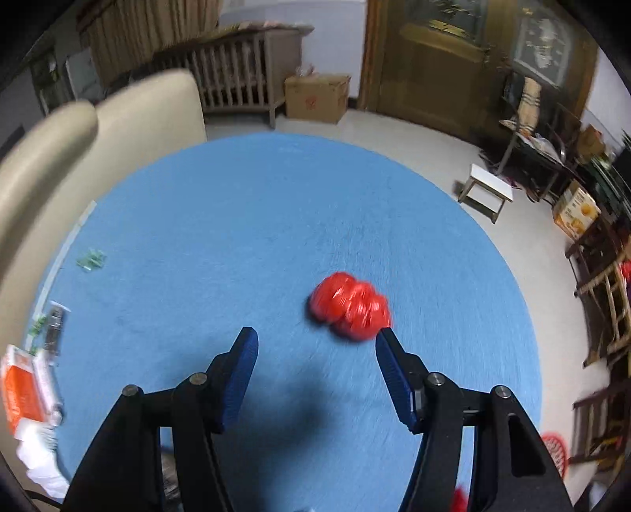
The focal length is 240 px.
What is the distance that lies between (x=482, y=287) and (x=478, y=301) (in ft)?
0.08

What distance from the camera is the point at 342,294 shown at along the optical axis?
19.3cm

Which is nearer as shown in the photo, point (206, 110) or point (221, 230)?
point (221, 230)

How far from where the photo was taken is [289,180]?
34.2cm

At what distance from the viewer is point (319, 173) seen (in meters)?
0.35

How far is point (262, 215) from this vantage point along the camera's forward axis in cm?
30.3

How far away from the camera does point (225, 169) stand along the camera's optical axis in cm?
36.3

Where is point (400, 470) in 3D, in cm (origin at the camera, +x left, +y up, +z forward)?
(-7.6, -17.7, 14.9)

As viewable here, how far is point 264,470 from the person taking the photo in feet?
0.49

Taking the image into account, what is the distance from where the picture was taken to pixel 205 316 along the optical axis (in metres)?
0.23

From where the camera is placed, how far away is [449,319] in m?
0.23

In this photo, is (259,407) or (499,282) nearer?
(259,407)

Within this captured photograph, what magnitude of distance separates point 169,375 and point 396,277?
26.0 cm

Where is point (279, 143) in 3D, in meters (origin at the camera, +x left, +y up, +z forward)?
(0.066, 0.237, 0.406)

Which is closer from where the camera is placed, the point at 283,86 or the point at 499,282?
the point at 499,282

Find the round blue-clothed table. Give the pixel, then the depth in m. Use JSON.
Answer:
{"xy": [237, 221], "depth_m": 0.298}

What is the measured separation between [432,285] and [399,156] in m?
1.51

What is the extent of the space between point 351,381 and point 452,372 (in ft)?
0.34
